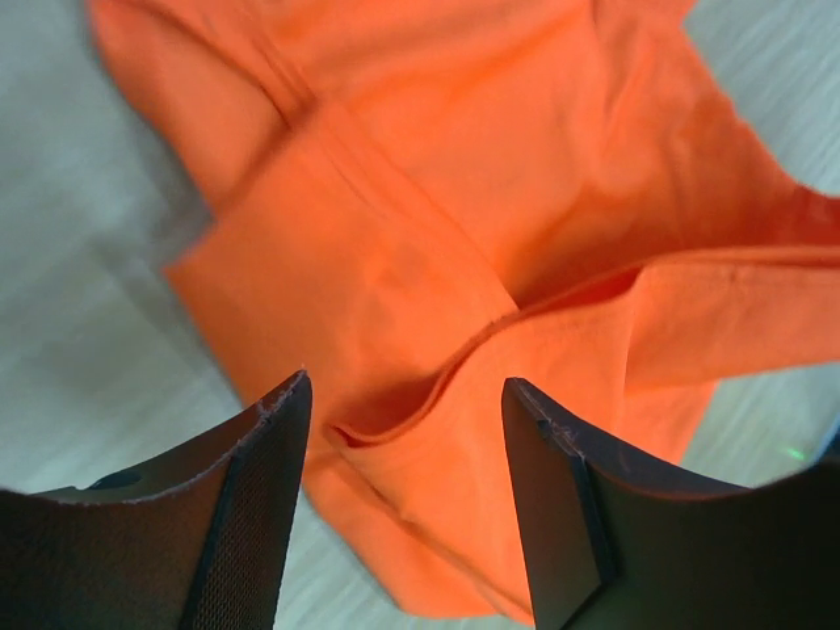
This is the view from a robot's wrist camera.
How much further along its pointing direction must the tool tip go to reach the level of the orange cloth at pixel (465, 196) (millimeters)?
It's 107 millimeters.
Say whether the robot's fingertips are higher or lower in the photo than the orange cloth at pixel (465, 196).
In the photo, the robot's fingertips appear lower than the orange cloth at pixel (465, 196).
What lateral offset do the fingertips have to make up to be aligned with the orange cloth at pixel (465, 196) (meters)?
Approximately 0.024 meters right.
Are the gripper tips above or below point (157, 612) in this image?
In the image, the gripper tips are above point (157, 612).
